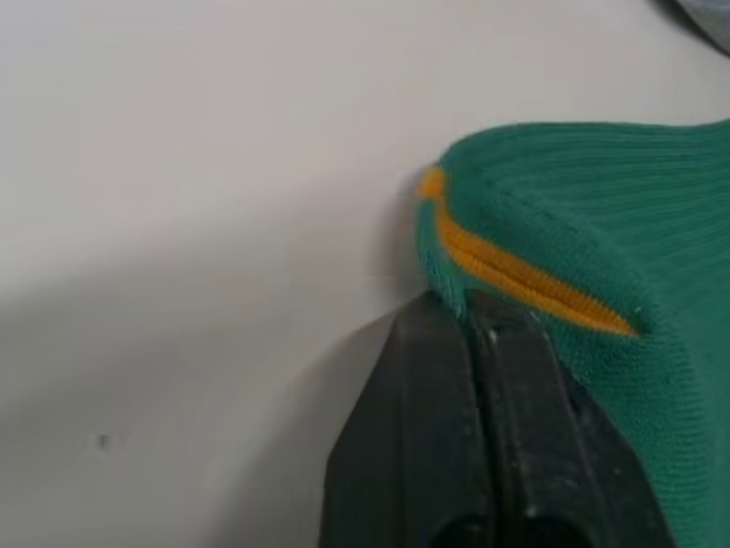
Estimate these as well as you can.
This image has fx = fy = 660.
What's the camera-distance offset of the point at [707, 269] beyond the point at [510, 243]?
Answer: 0.022 m, approximately.
